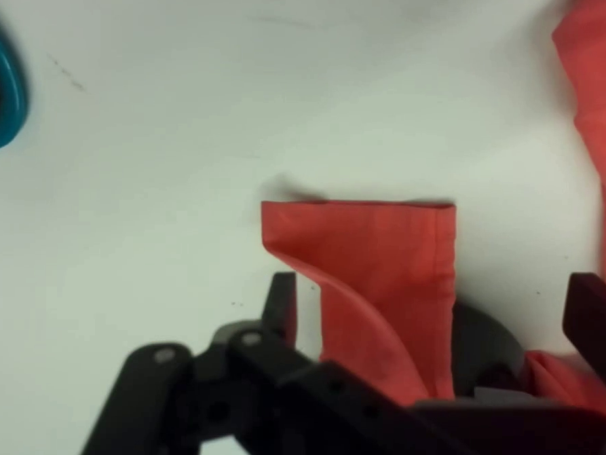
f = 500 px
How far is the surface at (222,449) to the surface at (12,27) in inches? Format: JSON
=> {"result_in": 13.5}
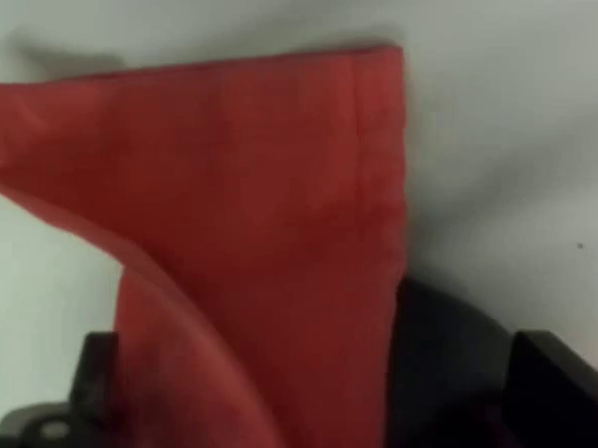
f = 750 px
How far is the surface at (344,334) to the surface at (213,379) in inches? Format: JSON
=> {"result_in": 1.3}
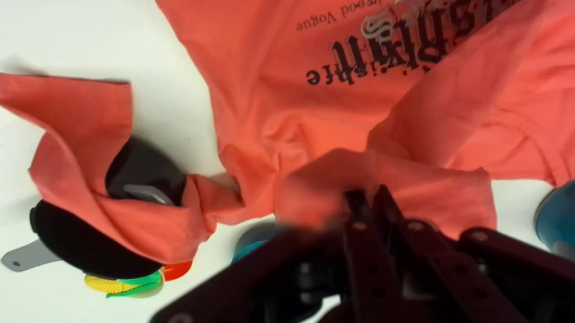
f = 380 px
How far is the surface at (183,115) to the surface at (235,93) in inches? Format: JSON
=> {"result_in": 2.4}
